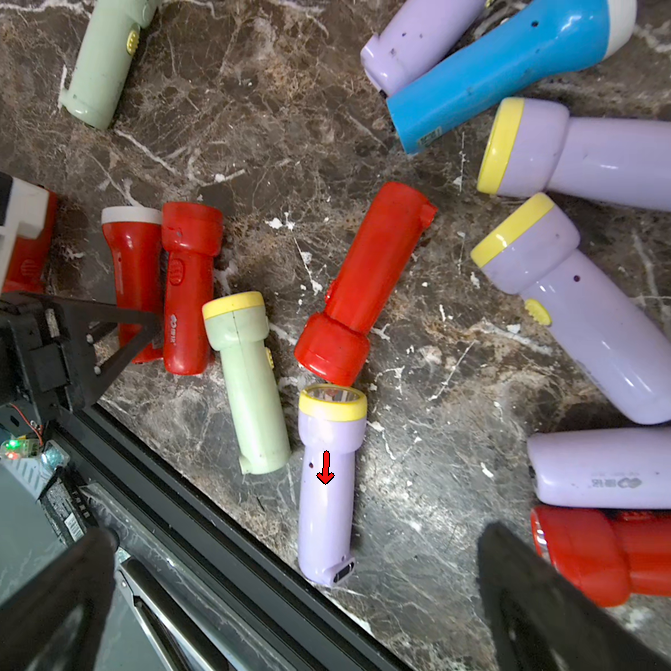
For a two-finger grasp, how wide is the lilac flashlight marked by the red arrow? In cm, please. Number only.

3.6

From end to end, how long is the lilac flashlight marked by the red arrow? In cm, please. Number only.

12.8

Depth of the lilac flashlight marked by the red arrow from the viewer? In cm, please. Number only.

24.2

